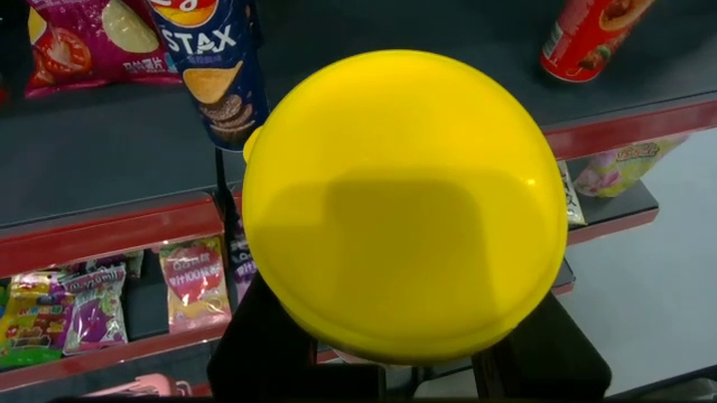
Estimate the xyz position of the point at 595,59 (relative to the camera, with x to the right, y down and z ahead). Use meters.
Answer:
(0.221, -0.141, 0.348)

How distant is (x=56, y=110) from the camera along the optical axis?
0.386m

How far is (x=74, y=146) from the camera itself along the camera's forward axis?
0.361m

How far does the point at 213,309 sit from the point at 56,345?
259 millimetres

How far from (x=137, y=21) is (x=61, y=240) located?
8.58 inches

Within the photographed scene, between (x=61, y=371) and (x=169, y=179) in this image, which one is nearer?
(x=169, y=179)

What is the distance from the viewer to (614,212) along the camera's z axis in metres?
0.843

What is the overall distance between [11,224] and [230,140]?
202 mm

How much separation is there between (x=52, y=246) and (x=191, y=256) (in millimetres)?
367

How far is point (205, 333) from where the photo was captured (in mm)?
670

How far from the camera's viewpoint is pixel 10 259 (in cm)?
32.3

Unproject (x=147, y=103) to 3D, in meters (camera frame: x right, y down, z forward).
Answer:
(-0.231, -0.111, 0.389)

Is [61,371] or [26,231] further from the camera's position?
[61,371]

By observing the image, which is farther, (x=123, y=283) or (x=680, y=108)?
(x=123, y=283)

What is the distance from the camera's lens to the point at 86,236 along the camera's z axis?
0.327 m

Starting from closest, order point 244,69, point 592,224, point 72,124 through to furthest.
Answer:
point 244,69, point 72,124, point 592,224

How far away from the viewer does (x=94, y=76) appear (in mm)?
379

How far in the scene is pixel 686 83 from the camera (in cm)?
43.4

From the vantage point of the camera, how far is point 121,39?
35.0cm

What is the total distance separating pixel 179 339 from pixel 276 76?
52.2 cm

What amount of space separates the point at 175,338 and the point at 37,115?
43.3cm

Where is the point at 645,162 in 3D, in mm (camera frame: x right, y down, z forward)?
(605, -95, 783)

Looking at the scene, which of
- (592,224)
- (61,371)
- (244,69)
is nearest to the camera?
(244,69)
